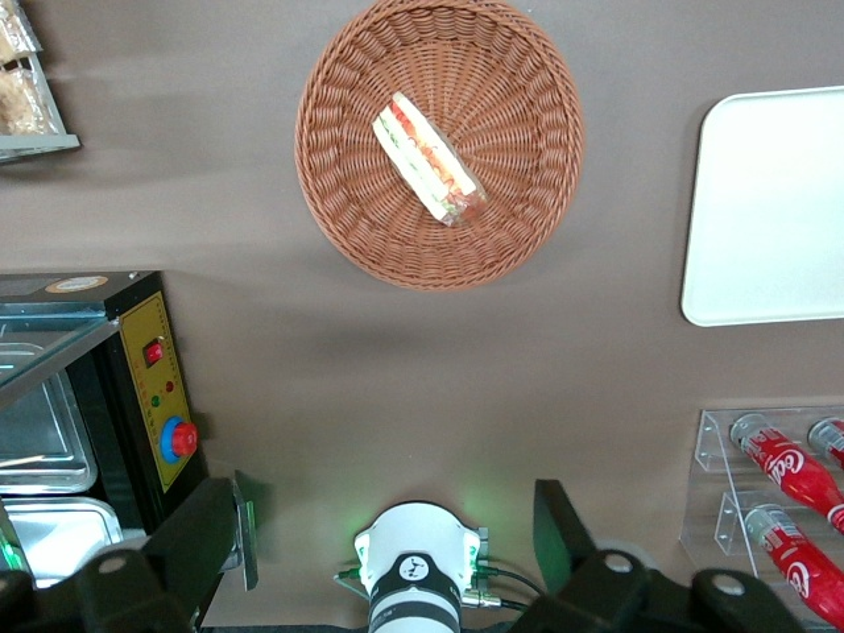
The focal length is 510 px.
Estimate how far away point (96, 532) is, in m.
0.651
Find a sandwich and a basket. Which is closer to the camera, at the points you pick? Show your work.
Sandwich: pixel (429, 158), depth ≈ 48.1 cm
Basket: pixel (355, 223), depth ≈ 57.9 cm
Comparison: 48.1 < 57.9
Answer: sandwich
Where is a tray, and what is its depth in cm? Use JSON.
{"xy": [766, 212], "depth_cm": 58.7}
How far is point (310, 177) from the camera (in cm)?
53.2
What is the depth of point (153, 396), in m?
0.608
